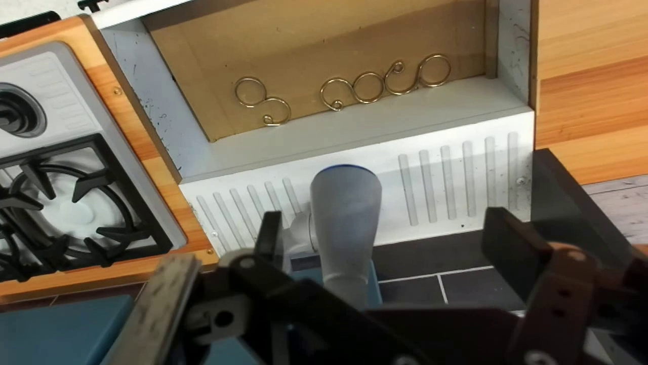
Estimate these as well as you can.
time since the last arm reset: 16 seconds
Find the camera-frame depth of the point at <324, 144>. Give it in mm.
roughly 362 millimeters
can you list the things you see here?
i see a stove with burners and a knob, curly gold metal rings, a white ribbed ledge, a grey tapered object, wooden counters and a dark gripper.
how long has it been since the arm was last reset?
it's been 16 seconds since the last arm reset.
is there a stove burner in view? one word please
yes
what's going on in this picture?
a dark gripper is reaching over a toy-like kitchen set with a stove, a white ribbed ledge and some curly metal rings on a shelf.
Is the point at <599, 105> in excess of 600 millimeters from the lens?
no
